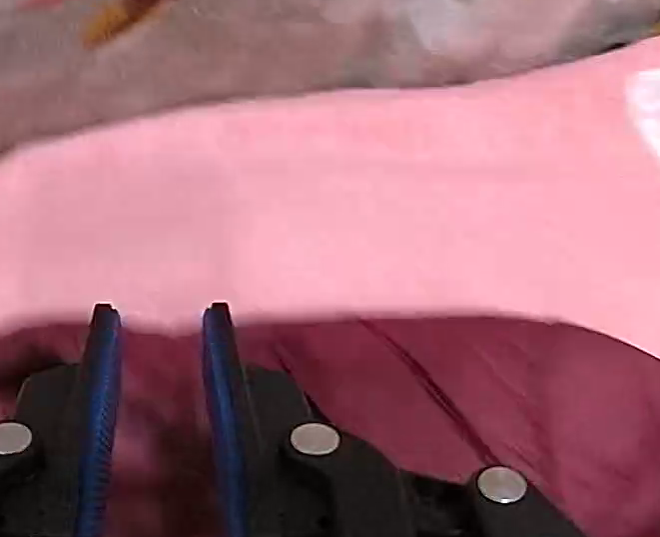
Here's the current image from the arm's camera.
- range the point at (x=422, y=199) to the pink blanket at (x=360, y=211): 2.8 cm.
- closer to viewer the point at (x=424, y=297) vs the point at (x=323, y=66): The point at (x=424, y=297).
